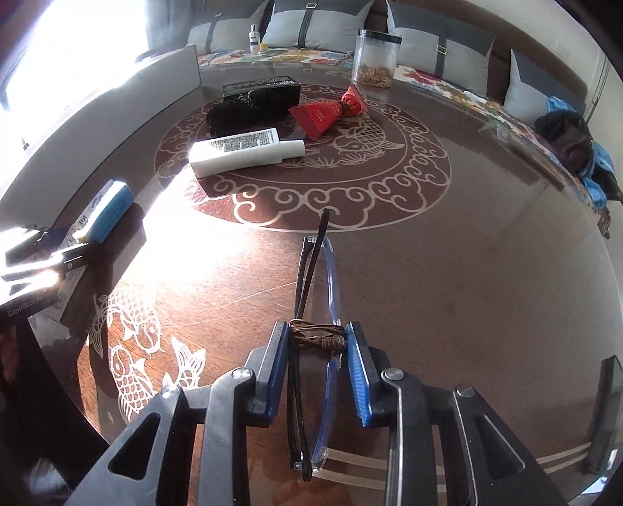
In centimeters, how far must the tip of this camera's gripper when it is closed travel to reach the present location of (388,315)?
4.5

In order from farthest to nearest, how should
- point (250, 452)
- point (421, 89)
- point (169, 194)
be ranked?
1. point (421, 89)
2. point (169, 194)
3. point (250, 452)

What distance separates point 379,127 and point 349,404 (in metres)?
0.289

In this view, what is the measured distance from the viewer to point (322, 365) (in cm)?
12.3

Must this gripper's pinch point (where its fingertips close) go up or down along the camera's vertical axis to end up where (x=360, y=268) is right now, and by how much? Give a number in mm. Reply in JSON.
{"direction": "up", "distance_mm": 35}

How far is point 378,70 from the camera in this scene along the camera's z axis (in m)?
0.327

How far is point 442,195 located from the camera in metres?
0.197

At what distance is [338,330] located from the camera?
0.125 metres

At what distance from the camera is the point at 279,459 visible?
3.75 inches

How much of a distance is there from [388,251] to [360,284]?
0.113 ft

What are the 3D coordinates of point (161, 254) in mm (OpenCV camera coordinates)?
(-114, -9, 152)

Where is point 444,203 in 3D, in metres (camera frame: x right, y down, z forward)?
(0.119, -0.058, 0.192)

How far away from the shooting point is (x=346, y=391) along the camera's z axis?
116 millimetres

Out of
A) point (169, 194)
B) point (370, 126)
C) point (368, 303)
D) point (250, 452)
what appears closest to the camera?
point (250, 452)

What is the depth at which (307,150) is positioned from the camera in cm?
21.7

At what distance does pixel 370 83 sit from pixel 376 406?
49.1 cm

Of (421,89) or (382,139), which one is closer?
(382,139)

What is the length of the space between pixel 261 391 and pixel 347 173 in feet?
0.613

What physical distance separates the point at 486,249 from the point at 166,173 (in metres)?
0.313

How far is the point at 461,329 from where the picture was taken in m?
0.135

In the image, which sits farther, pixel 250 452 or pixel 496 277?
pixel 496 277

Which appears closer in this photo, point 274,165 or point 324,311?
point 324,311

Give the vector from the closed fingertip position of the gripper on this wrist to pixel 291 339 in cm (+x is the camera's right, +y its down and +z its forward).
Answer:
(-1.3, 0.2, -0.9)

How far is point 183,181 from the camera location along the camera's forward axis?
192 millimetres

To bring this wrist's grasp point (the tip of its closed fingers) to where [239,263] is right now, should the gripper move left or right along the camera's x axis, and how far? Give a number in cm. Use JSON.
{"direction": "left", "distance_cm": 5.0}

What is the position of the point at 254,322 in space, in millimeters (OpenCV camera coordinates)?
(-35, 32, 134)

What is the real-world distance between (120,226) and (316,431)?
227 millimetres
